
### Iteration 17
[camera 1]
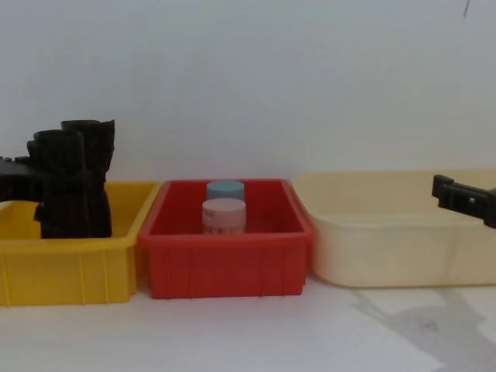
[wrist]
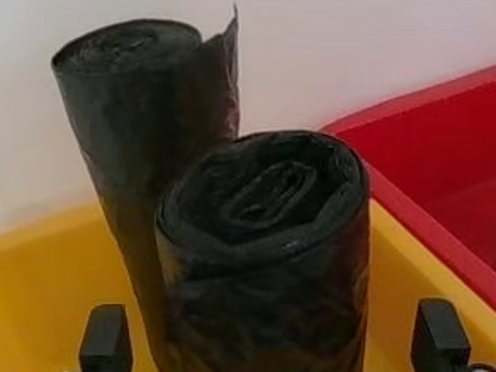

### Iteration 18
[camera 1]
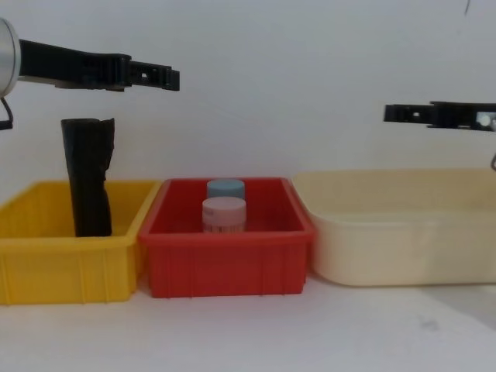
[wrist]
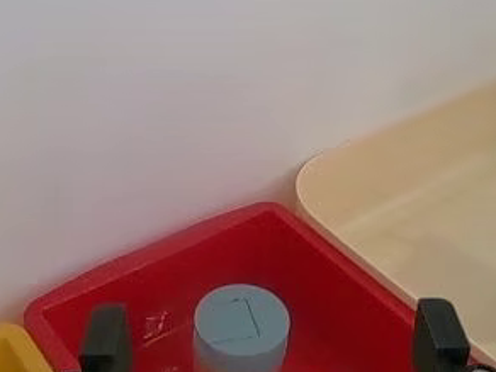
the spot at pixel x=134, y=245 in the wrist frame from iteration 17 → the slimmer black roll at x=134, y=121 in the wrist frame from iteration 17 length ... 0.057 meters.
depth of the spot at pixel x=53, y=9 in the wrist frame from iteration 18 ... 0.305 meters.
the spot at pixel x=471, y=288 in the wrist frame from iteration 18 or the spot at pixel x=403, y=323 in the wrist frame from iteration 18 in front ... The spot at pixel x=403, y=323 in the wrist frame from iteration 18.
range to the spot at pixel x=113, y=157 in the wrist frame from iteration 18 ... 0.364 meters.
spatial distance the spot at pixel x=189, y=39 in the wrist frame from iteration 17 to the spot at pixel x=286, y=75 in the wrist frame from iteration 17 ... 0.135 meters.
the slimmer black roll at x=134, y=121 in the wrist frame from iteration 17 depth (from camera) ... 0.211 meters.
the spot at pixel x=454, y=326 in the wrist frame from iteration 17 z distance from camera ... 0.161 meters.
